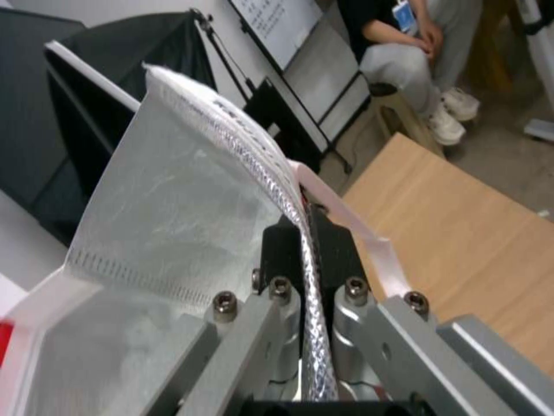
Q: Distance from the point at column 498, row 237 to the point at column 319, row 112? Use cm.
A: 231.2
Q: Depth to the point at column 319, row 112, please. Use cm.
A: 255.9
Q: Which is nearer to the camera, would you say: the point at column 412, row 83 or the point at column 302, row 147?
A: point at column 412, row 83
